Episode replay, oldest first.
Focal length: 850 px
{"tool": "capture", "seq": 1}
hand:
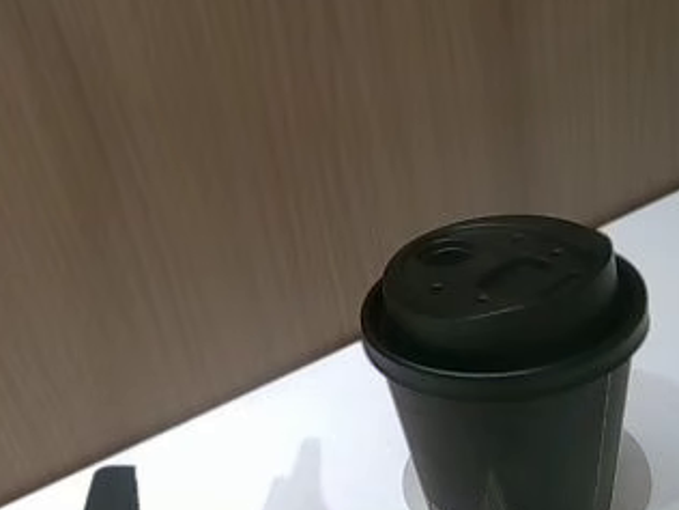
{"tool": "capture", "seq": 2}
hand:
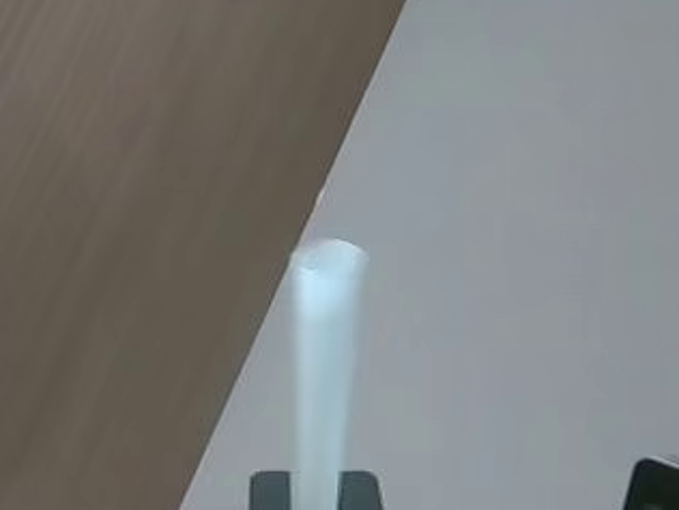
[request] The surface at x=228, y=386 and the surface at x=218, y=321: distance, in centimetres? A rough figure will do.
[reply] About 10 cm
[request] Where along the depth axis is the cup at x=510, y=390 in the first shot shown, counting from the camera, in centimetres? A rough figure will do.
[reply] About 23 cm
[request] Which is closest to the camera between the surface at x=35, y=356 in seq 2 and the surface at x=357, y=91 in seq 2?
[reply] The surface at x=35, y=356 in seq 2
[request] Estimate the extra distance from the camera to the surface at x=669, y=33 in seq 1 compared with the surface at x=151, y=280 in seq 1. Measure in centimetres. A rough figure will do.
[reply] About 11 cm
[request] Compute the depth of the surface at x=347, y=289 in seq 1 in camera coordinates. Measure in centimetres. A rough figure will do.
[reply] About 44 cm
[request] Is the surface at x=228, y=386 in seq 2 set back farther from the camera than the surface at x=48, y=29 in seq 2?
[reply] Yes
